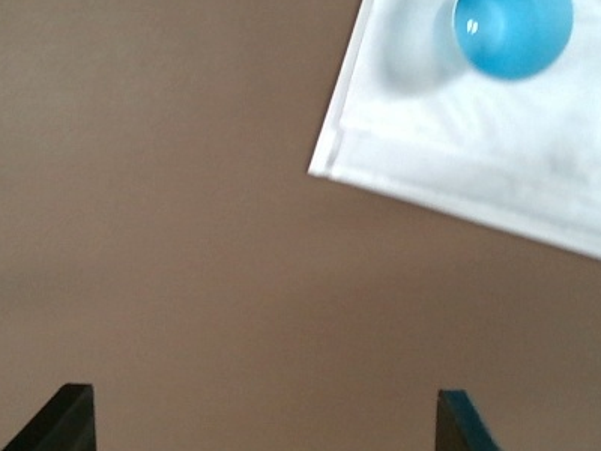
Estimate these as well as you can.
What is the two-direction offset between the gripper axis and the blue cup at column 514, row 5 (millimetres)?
Right by 155 mm, up by 172 mm
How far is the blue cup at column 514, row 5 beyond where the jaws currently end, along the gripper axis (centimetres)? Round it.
25 cm
